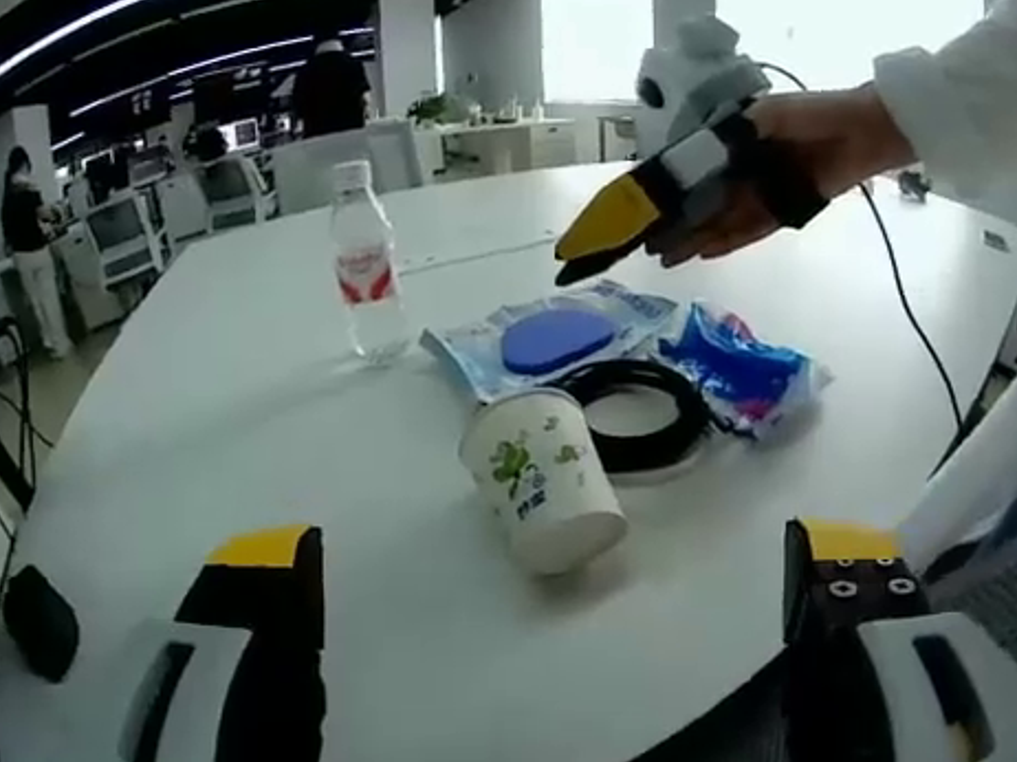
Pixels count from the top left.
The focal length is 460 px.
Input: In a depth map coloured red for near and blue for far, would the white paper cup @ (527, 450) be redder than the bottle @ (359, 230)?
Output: Yes
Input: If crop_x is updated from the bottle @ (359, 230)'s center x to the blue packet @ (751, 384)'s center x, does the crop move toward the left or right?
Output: Right
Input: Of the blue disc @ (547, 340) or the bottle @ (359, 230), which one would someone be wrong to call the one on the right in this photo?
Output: The bottle
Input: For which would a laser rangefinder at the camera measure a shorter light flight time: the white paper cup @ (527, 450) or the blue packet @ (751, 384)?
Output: The white paper cup
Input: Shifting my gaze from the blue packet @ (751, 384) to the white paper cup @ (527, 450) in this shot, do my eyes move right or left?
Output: Left
